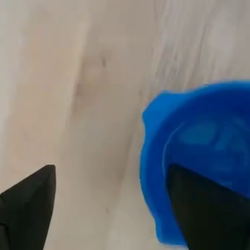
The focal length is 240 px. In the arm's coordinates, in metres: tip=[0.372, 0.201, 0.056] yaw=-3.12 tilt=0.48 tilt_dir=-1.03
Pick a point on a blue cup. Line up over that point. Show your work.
Blue cup: at (230, 157)
Going straight down, the gripper lands at: (126, 170)
Error right in the picture ≈ 0.057 m
Error up in the picture ≈ 0.009 m
Picture right, in the arm's axes = (cos(yaw), sin(yaw)) = (cos(-3.12), sin(-3.12)) = (-1.000, -0.022)
Picture up, in the arm's axes = (-sin(yaw), cos(yaw)) = (0.022, -1.000)
Move = error right * picture right + error up * picture up = 0.057 * (-1.000, -0.022) + 0.009 * (0.022, -1.000) = (-0.057, -0.010) m
Target = tip + move = (0.372, 0.201) + (-0.057, -0.010) = (0.315, 0.191) m
Length of the move = sqrt((-0.057)^2 + (-0.010)^2) = 0.058 m
Lined up before moving (within 0.02 m)? 0.058 >= 0.02, so no
